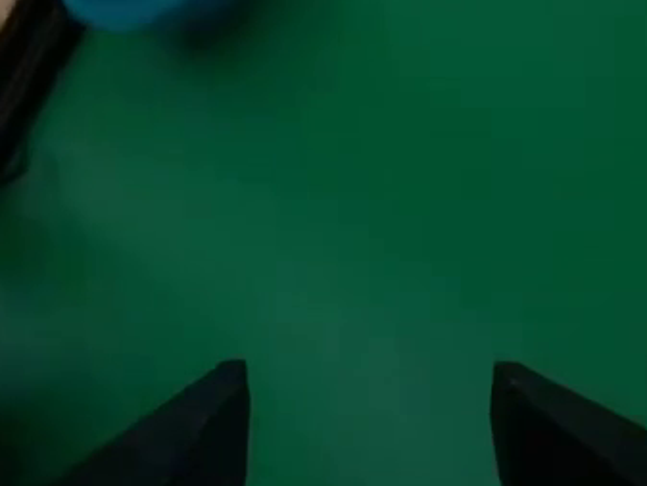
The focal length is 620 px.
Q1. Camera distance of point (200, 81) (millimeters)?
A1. 405 millimeters

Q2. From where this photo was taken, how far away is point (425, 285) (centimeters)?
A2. 30.1 centimeters

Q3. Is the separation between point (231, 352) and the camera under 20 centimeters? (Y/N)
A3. N

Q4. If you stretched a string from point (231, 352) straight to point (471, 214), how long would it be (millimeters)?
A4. 145 millimeters

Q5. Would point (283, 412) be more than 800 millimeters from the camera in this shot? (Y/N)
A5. N

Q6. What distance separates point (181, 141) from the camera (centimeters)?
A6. 39.7 centimeters

